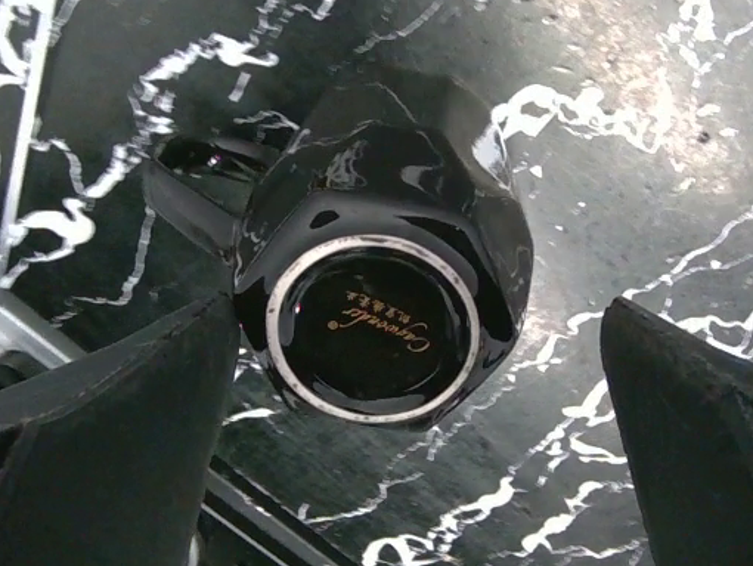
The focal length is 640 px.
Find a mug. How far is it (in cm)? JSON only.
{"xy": [372, 247], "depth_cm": 13.1}
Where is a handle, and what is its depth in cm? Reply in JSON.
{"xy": [229, 158], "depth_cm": 23.0}
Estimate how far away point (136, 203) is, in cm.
24.7
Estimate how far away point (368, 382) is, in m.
0.141
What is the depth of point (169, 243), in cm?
25.3
